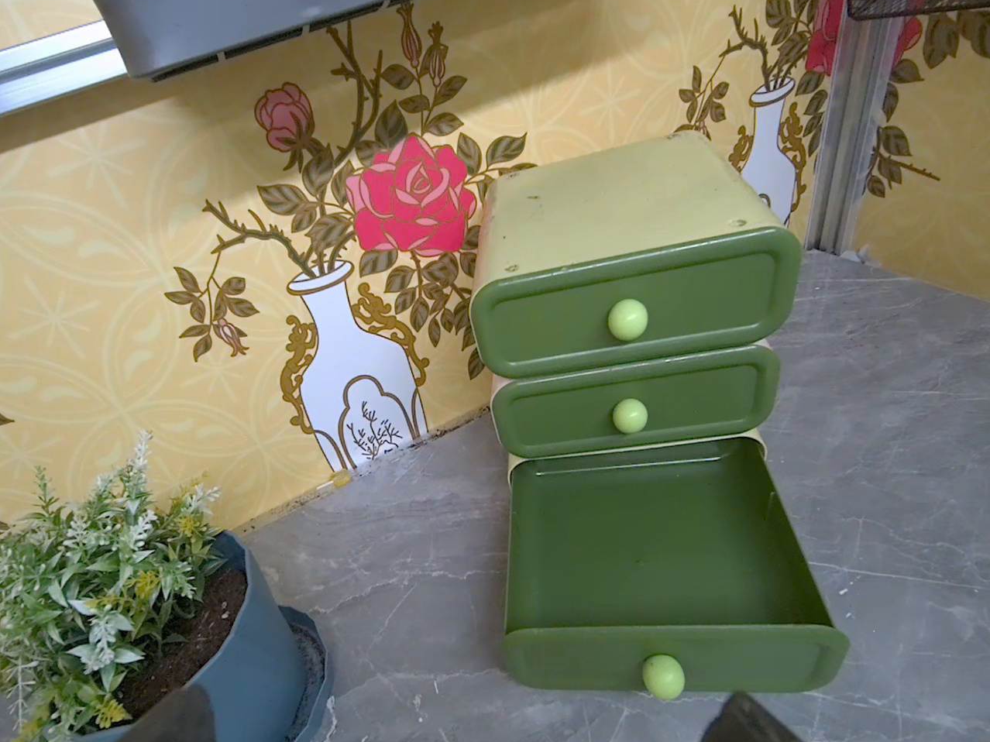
- On a centred gripper, which side is a bumper pad against the potted plant least needed, right or left?
- right
- Which direction should the potted plant be nudged, left or right, to bring it sideways toward the round light green knob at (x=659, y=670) in the picture?
- right
- Would it be wrong to say the round light green knob is in the right half of the picture?
- no
